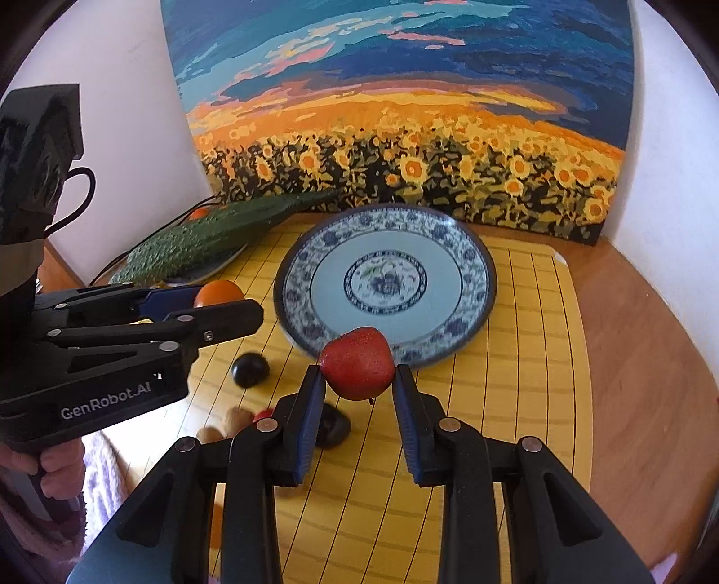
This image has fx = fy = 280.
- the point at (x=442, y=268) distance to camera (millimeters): 222
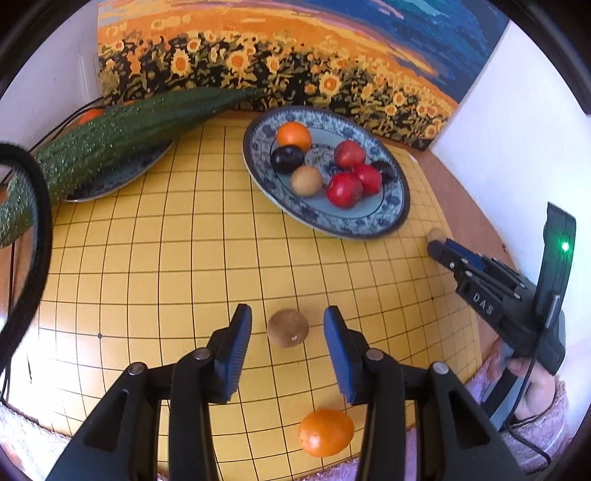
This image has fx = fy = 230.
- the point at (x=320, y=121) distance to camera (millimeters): 235
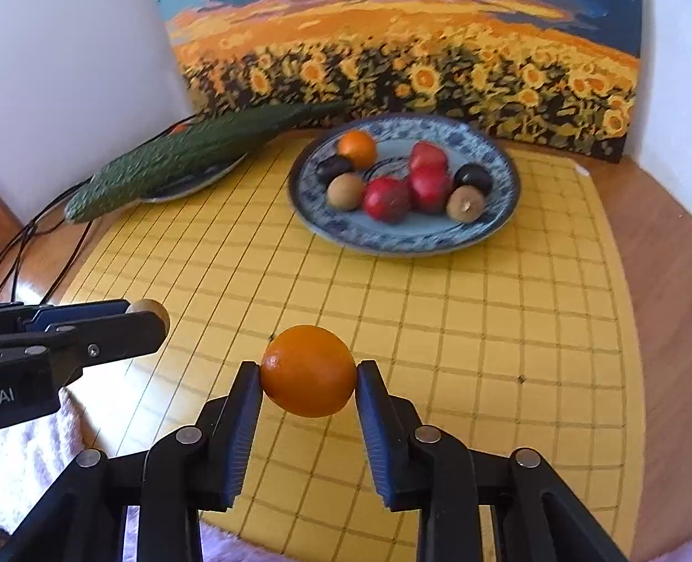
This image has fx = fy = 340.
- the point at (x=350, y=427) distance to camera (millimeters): 157
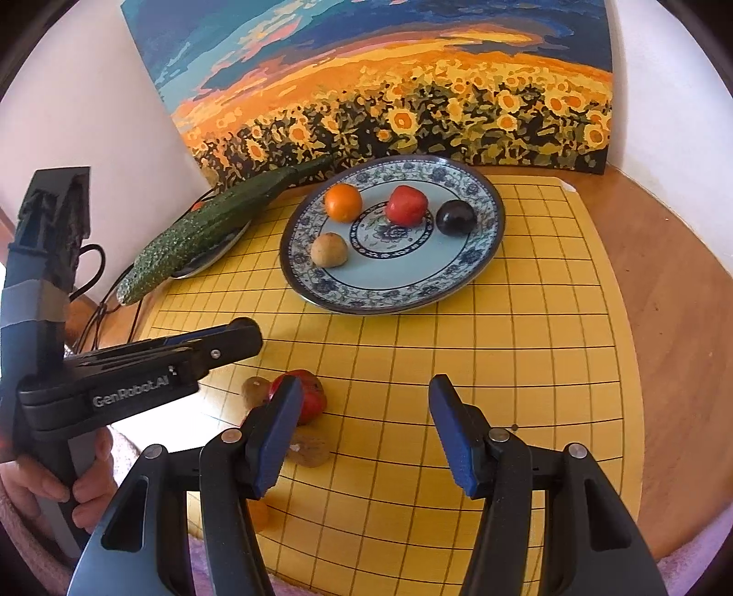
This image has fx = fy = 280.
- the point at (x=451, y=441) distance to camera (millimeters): 81
